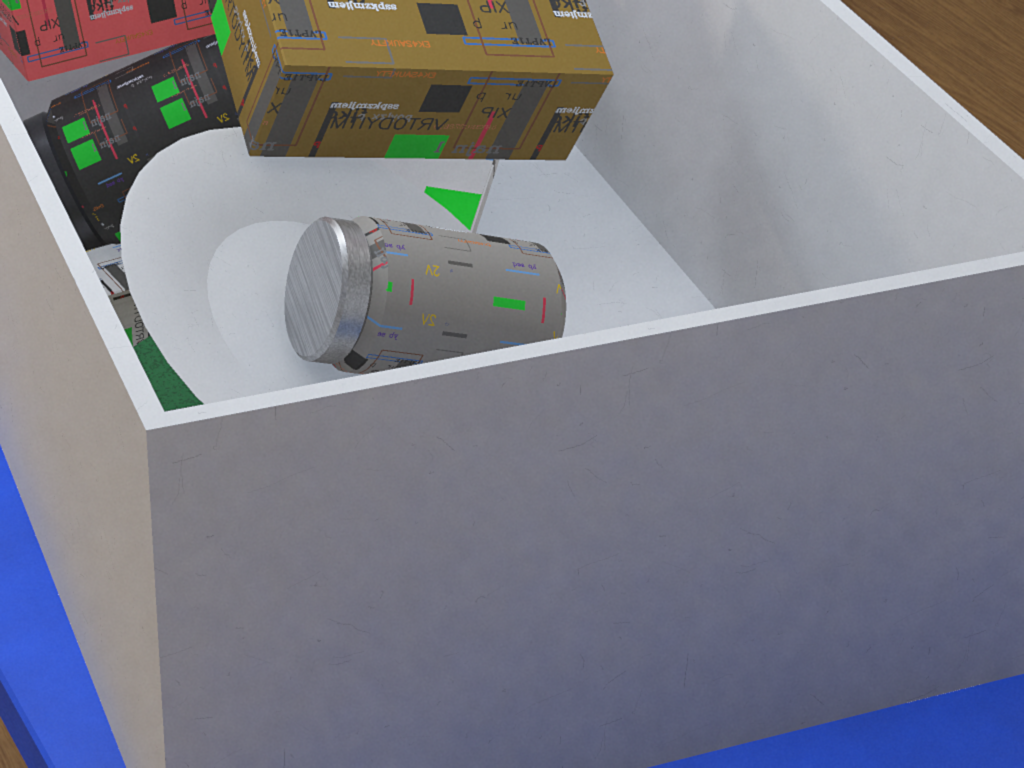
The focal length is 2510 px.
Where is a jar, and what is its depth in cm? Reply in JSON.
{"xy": [415, 294], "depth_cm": 110.4}
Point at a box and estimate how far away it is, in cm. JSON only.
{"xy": [412, 77], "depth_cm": 117.5}
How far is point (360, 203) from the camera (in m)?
1.222
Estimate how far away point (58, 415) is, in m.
1.053
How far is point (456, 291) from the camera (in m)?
1.114
